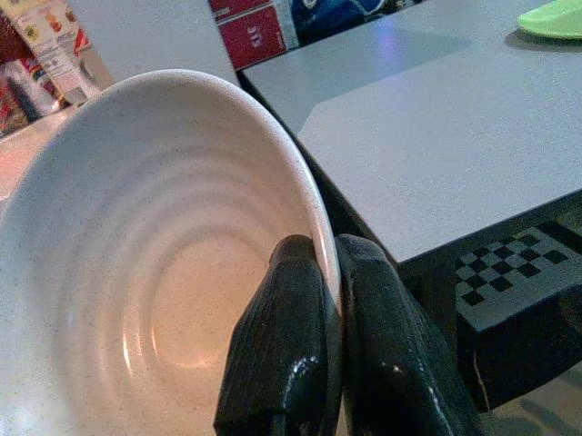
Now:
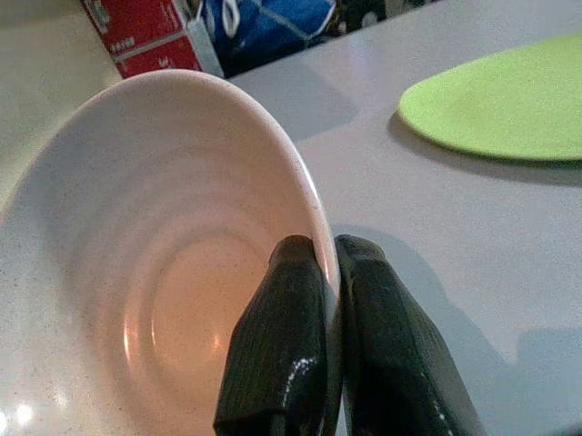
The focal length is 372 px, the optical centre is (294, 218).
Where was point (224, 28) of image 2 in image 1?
[302, 2]
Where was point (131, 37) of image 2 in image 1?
[226, 6]
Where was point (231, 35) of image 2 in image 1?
[310, 7]
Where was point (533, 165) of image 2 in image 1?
out of view
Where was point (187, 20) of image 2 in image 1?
out of view
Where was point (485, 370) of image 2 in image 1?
out of view
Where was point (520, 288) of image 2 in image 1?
out of view
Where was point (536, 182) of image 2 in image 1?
out of view
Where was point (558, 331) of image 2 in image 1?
out of view
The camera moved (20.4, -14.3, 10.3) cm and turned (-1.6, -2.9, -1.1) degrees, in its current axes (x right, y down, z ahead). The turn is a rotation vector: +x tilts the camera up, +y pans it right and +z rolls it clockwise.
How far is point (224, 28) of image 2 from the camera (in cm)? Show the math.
Match in image 1: (302, 2)
Lens distortion: small
Corrected for the turn = (302, 2) rotated by (1.6, 2.9, 1.1) degrees = (326, -12)
Shift in x = 326 - 224 = 102 px
Pixels from centre = 326 - 294 = 32 px
Depth = (focal length * move right - pixels from centre * move ahead) / shift = (372 * 20.4 - 32 * 10.3) / 102 = (7588.8 - 329.6) / 102 = 7259.2 / 102 = 71.2 cm
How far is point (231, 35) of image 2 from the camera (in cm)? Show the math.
Match in image 1: (310, 7)
Lens distortion: small
Corrected for the turn = (310, 7) rotated by (1.6, 2.9, 1.1) degrees = (334, -7)
Shift in x = 334 - 231 = 103 px
Pixels from centre = 334 - 294 = 40 px
Depth = (focal length * move right - pixels from centre * move ahead) / shift = (372 * 20.4 - 40 * 10.3) / 103 = (7588.8 - 412) / 103 = 7176.8 / 103 = 69.7 cm
